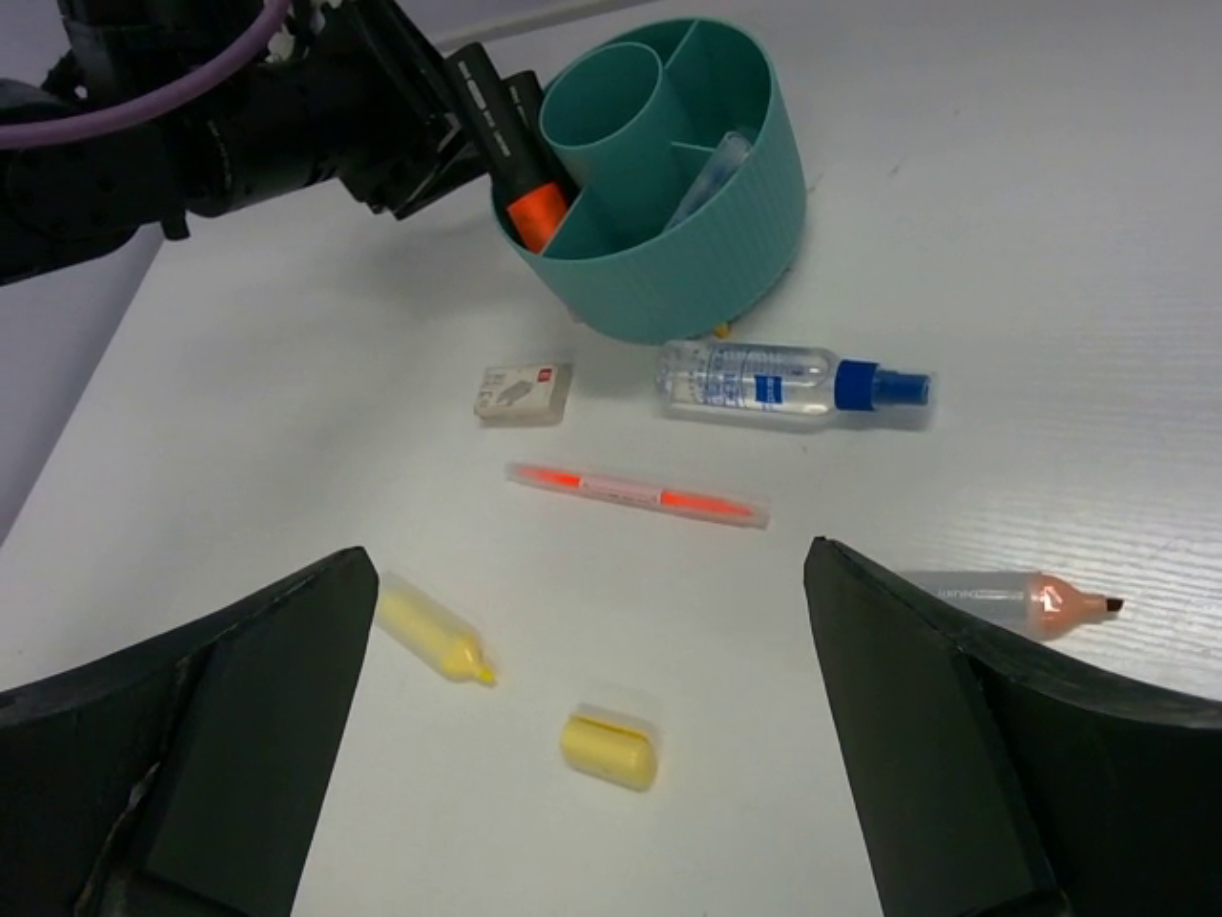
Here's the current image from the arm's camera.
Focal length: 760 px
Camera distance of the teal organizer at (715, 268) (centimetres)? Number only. 34.7
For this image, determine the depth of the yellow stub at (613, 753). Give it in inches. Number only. 12.5
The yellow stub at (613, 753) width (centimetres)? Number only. 2.3
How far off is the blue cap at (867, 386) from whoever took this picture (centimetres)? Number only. 32.9
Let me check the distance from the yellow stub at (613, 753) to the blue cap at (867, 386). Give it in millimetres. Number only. 192
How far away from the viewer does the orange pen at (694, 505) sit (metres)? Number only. 0.367
